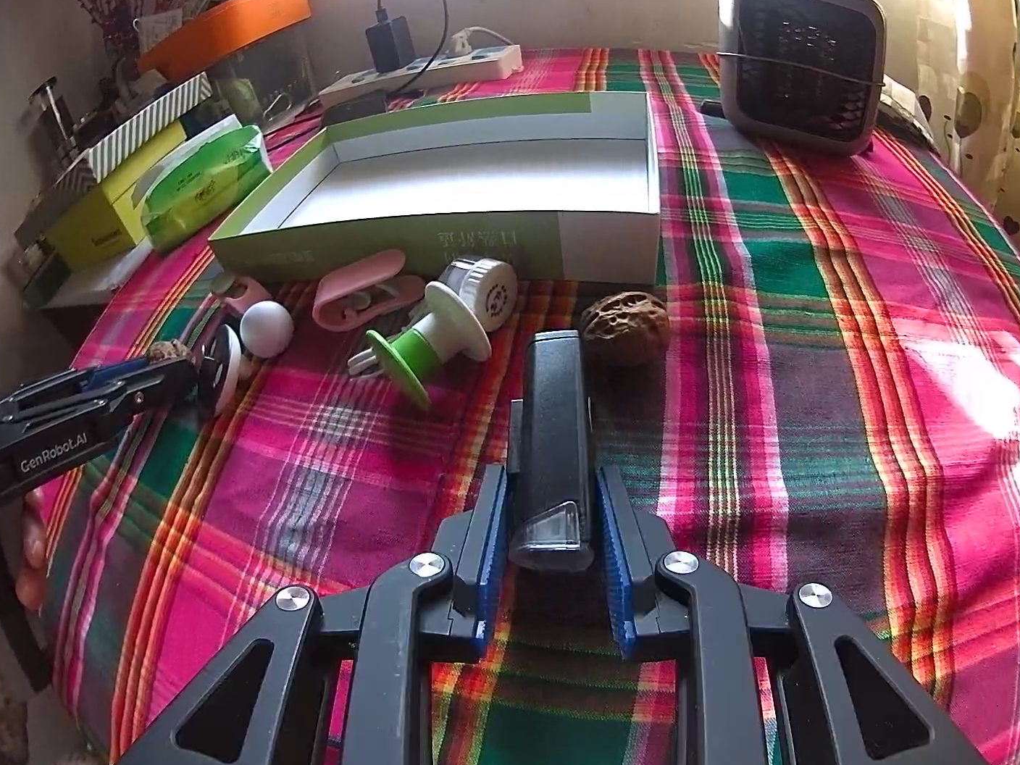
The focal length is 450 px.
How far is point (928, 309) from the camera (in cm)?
15.5
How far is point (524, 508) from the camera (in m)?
0.10
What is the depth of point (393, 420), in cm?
15.2
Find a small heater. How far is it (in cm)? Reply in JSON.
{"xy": [802, 38], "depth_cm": 19.1}
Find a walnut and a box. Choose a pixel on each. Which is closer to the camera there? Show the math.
Walnut: at (624, 329), depth ≈ 13.9 cm
Box: at (548, 182), depth ≈ 23.6 cm
Comparison: 13.9 < 23.6
Closer: walnut
